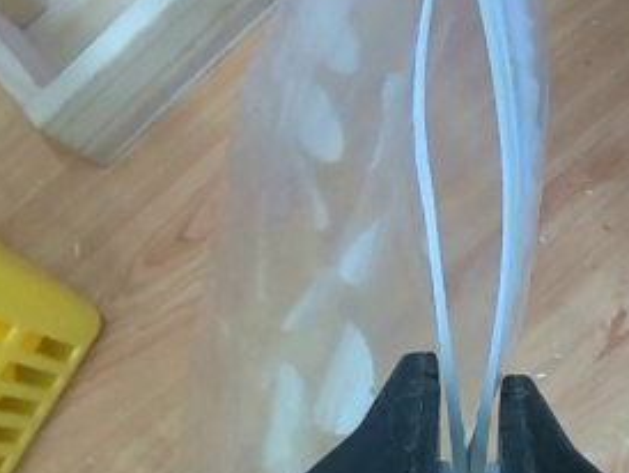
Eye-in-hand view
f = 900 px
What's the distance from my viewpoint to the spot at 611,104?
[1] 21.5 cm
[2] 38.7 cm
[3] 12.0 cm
2
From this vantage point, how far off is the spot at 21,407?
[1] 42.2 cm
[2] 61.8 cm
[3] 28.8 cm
1
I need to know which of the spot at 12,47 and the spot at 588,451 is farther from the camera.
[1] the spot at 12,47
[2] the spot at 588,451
1
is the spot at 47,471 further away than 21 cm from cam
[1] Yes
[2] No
1
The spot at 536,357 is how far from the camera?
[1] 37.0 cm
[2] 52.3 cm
1
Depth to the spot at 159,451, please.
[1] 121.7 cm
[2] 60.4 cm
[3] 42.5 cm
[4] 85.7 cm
3
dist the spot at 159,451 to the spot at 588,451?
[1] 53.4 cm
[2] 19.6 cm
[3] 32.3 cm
2
